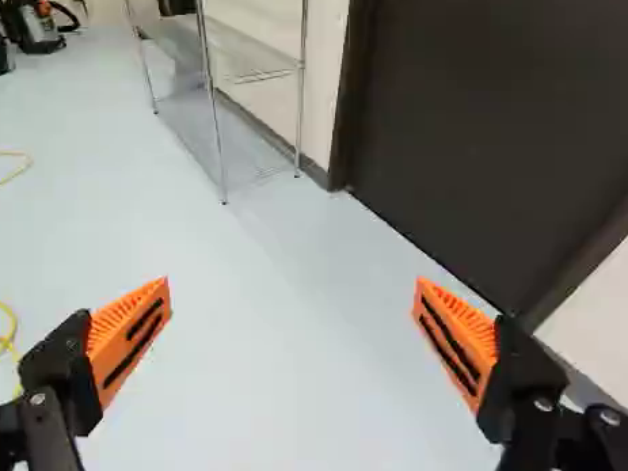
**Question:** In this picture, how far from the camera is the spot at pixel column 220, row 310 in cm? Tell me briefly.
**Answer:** Around 105 centimeters.

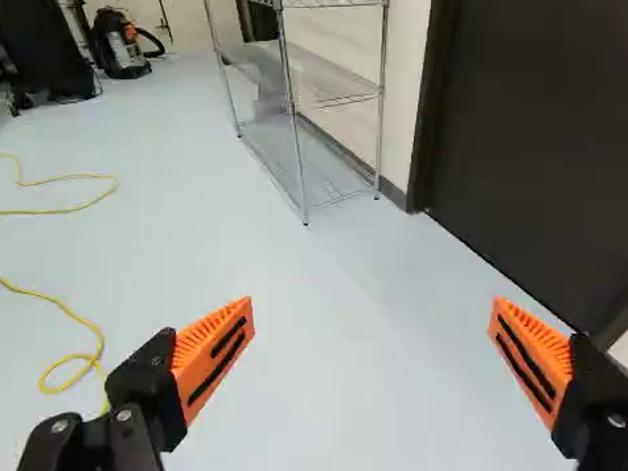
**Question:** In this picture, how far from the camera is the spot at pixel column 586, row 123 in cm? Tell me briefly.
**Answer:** Around 73 centimeters.

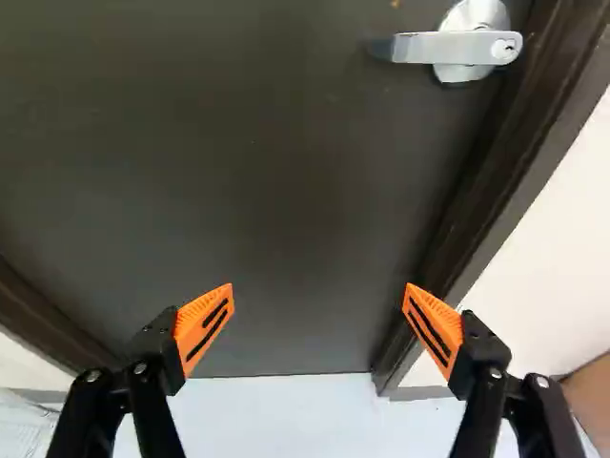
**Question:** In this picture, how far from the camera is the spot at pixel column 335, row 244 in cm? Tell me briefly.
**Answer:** Around 45 centimeters.

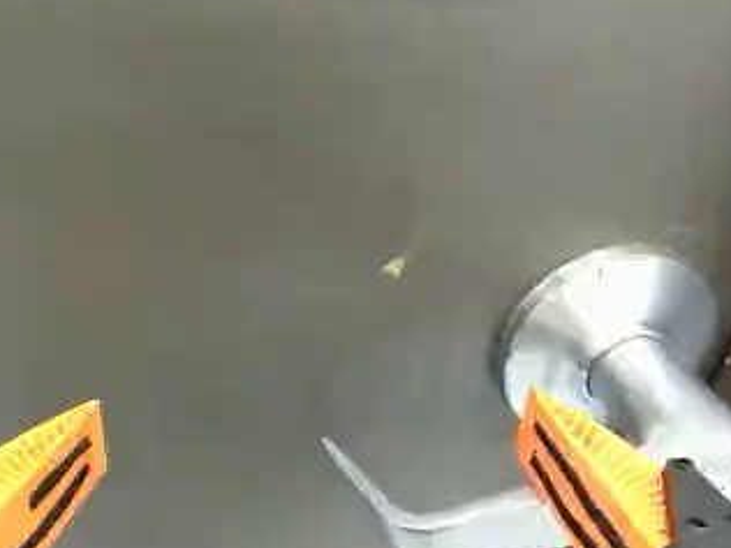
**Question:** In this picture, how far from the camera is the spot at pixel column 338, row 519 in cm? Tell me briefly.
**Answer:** Around 26 centimeters.

